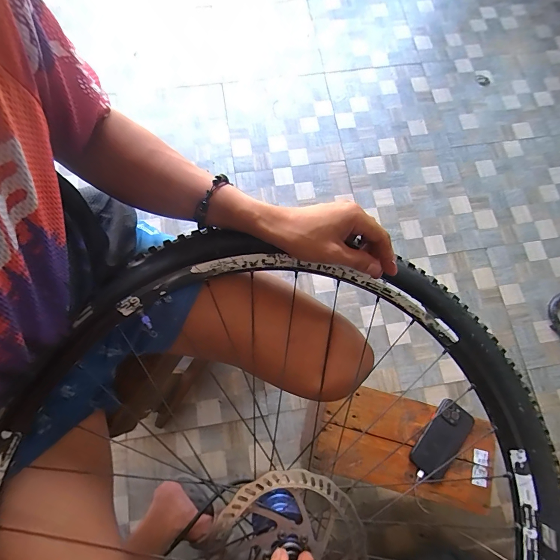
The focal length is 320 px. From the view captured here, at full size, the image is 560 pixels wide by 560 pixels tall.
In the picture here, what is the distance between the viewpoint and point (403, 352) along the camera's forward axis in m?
1.004

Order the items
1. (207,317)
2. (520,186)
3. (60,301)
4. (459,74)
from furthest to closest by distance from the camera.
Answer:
(459,74) → (520,186) → (207,317) → (60,301)

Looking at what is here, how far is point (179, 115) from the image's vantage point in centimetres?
123.0

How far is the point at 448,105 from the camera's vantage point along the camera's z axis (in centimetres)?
127.9

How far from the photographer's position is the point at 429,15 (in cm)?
129.6

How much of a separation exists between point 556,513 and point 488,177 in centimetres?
110.9

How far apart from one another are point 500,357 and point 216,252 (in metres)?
0.397

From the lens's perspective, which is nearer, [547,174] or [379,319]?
[379,319]

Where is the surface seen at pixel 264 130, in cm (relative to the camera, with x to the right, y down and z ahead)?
(-5.8, -57.0, 122.0)

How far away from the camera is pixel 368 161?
119.3cm

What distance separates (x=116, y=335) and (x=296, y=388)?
0.873ft

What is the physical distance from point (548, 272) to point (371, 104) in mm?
876

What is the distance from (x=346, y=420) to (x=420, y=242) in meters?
0.698

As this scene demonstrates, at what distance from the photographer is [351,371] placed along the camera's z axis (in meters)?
0.408

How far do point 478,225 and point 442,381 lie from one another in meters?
0.558

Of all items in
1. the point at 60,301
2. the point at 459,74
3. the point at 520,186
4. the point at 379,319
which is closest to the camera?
the point at 60,301

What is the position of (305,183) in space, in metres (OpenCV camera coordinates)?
(0.096, -0.355, 1.180)

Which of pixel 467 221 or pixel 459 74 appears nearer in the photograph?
pixel 467 221

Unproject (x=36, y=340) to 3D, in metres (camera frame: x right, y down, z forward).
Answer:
(-0.225, 0.056, 0.295)

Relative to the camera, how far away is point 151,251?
1.304 ft

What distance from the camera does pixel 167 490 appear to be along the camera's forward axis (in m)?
0.792

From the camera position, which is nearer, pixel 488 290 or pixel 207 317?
pixel 207 317

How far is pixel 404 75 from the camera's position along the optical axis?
51.16 inches
